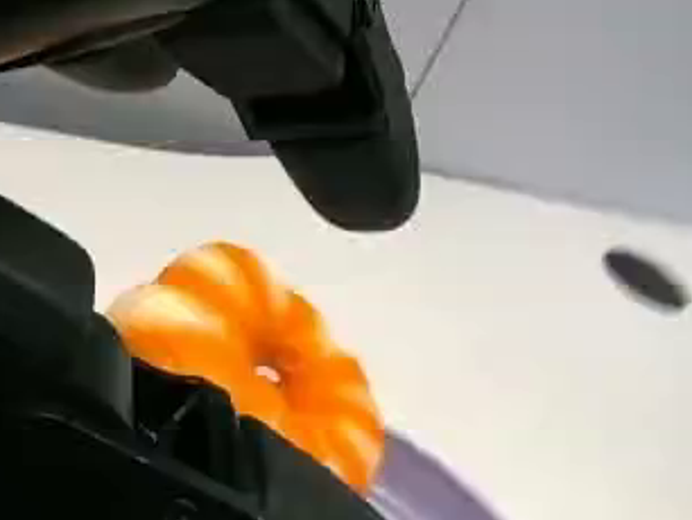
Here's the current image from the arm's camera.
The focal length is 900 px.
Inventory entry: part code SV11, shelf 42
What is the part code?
SV11
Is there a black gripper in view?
Yes, there is.
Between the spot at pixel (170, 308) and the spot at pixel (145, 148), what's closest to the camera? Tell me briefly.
The spot at pixel (170, 308), I think.
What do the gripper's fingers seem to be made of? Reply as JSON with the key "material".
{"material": "plastic or rubber"}
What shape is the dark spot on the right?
Oval
